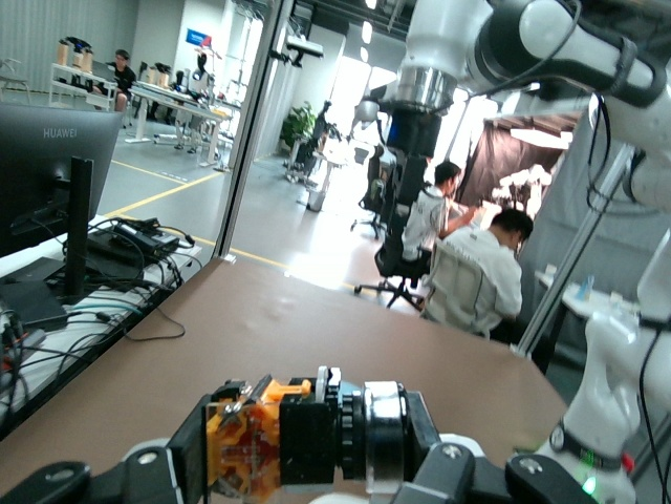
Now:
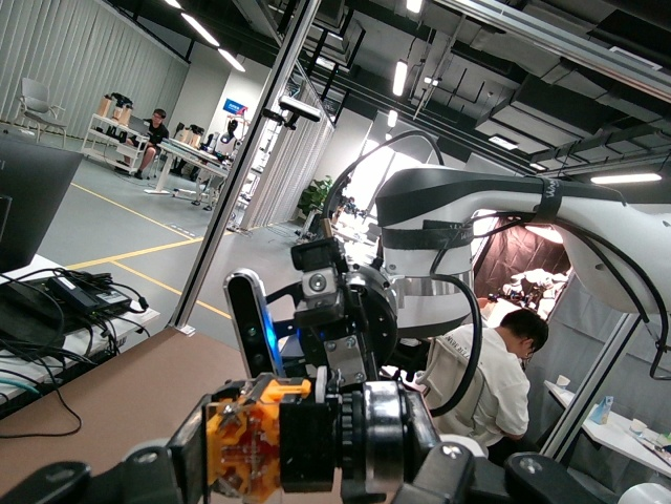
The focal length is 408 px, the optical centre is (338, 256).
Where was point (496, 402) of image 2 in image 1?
[494, 290]
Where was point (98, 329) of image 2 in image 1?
[163, 263]
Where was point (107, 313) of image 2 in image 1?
[165, 250]
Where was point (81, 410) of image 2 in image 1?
[179, 321]
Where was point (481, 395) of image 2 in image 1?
[481, 286]
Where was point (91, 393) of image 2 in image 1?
[180, 309]
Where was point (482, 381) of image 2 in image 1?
[481, 274]
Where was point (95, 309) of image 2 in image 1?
[157, 248]
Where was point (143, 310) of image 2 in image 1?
[191, 245]
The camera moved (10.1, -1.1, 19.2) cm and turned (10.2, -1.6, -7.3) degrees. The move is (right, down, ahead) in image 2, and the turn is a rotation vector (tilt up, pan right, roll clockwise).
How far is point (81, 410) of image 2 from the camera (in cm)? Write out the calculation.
Same point in image 1: (179, 321)
Lens distortion: small
Corrected for the turn = (179, 321) rotated by (-10.2, 1.6, 7.3) degrees = (174, 376)
Shift in x = 174 - 81 = 93 px
Pixels from centre = 174 - 338 = -164 px
Depth = (focal length * move right - pixels from centre * move ahead) / shift = (408 * 10.1 - (-164) * 19.2) / 93 = (4120.8 - (-3148.8)) / 93 = 7269.6 / 93 = 78.2 cm
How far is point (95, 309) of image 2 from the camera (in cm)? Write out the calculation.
Same point in image 1: (157, 248)
Lens distortion: small
Corrected for the turn = (157, 248) rotated by (-10.2, 1.6, 7.3) degrees = (167, 298)
Shift in x = 167 - 95 = 72 px
Pixels from centre = 167 - 338 = -171 px
Depth = (focal length * move right - pixels from centre * move ahead) / shift = (408 * 10.1 - (-171) * 19.2) / 72 = (4120.8 - (-3283.2)) / 72 = 7404 / 72 = 102.8 cm
